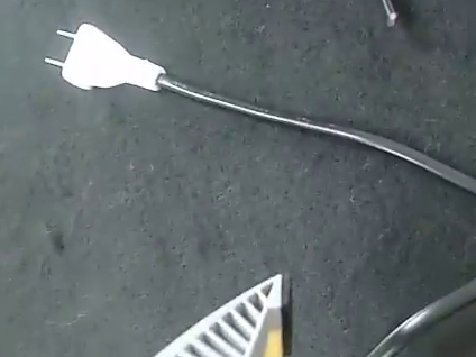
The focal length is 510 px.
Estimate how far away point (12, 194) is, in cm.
21.2
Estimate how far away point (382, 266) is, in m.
0.160
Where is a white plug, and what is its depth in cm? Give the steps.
Pixel: (97, 61)
Edges: (90, 89), (118, 42)
Apparent size = sqrt((118 - 90)**2 + (89 - 42)**2) = 55 px
True size ~ 2.1 cm
Distance from the camera = focal length * true size / apparent size = 510 * 2.1 / 55 = 19.5 cm
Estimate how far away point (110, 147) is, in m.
0.201
